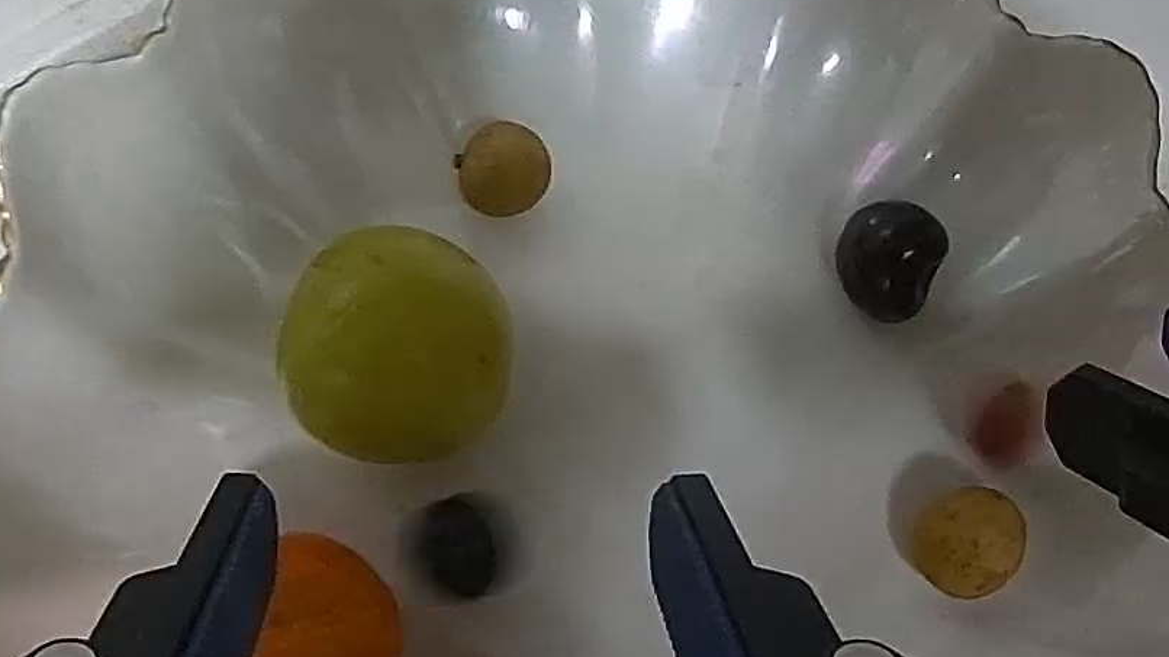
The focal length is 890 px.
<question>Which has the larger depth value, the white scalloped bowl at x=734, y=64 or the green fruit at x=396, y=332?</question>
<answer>The white scalloped bowl.</answer>
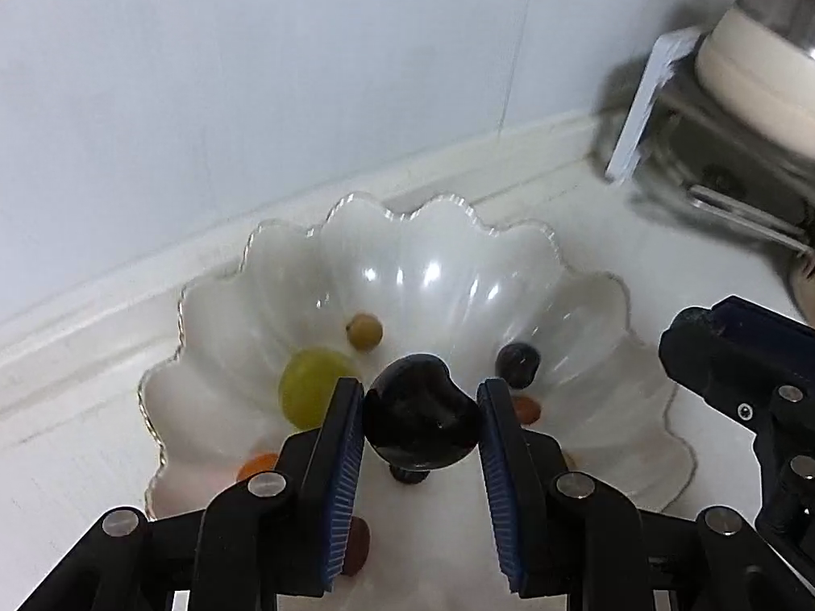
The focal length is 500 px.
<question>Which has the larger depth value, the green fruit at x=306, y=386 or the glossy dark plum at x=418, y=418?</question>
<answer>The green fruit.</answer>
